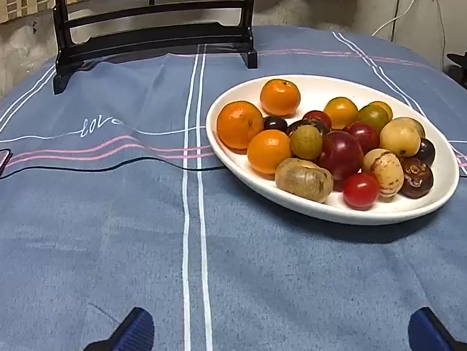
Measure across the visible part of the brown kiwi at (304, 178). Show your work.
Actual size: about 4.2 cm
Edges: (277, 169), (332, 189)
Size in the image = sqrt((332 - 277)^2 + (189 - 169)^2) = 59 px
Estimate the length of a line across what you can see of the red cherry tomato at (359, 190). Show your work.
Actual size: about 3.0 cm
Edges: (342, 188), (379, 194)
Size in the image = sqrt((379 - 342)^2 + (194 - 188)^2) = 37 px
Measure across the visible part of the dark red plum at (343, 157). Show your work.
Actual size: about 3.9 cm
Edges: (324, 136), (356, 172)
Size in the image = sqrt((356 - 324)^2 + (172 - 136)^2) = 48 px
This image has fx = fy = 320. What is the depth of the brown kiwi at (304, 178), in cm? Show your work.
Depth = focal length * actual size / size in the image = 320 * 4.2 / 59 = 22.8 cm
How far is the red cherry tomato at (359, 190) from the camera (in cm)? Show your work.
Depth = focal length * actual size / size in the image = 320 * 3.0 / 37 = 25.9 cm
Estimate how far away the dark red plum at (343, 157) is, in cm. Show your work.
Depth = focal length * actual size / size in the image = 320 * 3.9 / 48 = 26.0 cm
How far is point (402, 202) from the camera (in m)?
0.266
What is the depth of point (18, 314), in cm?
15.8
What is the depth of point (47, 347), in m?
0.149
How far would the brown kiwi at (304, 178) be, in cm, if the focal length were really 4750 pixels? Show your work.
Depth = focal length * actual size / size in the image = 4750 * 4.2 / 59 = 338.1 cm
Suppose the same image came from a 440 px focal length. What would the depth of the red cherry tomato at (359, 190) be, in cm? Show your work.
Depth = focal length * actual size / size in the image = 440 * 3.0 / 37 = 35.7 cm
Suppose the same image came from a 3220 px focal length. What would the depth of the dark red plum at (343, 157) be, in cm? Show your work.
Depth = focal length * actual size / size in the image = 3220 * 3.9 / 48 = 261.6 cm
